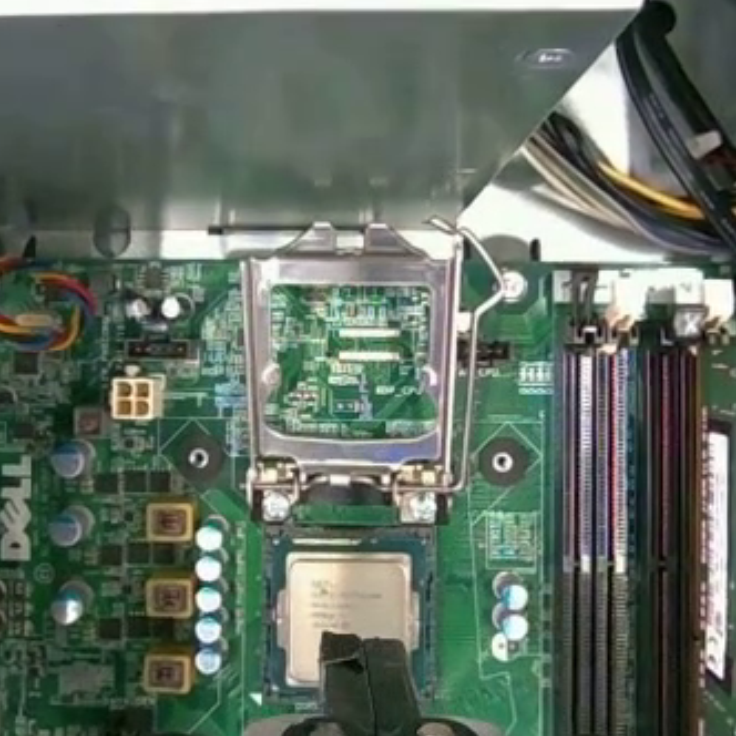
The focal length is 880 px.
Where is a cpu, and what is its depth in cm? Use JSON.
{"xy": [346, 595], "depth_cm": 21.2}
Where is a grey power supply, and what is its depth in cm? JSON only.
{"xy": [116, 7], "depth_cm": 7.9}
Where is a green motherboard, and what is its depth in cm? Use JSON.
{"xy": [52, 515], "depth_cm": 22.1}
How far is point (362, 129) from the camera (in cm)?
12.2
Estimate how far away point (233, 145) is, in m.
0.13
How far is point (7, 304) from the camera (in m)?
0.22
